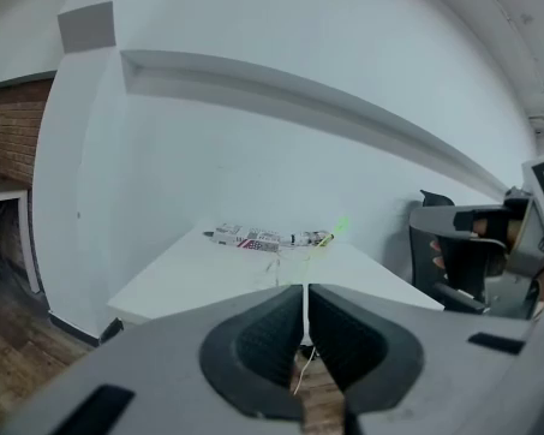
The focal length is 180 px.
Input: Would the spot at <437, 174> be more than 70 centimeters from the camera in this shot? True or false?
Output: true
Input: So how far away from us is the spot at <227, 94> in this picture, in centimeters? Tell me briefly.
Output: The depth of the spot at <227, 94> is 75.6 centimeters.
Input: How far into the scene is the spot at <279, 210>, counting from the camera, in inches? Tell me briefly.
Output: Along the camera's viewing axis, the spot at <279, 210> is 35.3 inches out.
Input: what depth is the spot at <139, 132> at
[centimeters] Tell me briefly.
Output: From where the picture was taken, the spot at <139, 132> is about 75.2 centimeters away.
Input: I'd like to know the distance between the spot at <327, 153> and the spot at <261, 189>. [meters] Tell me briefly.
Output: The 3D distance between the spot at <327, 153> and the spot at <261, 189> comes to 0.387 meters.
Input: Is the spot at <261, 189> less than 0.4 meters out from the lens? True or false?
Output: false
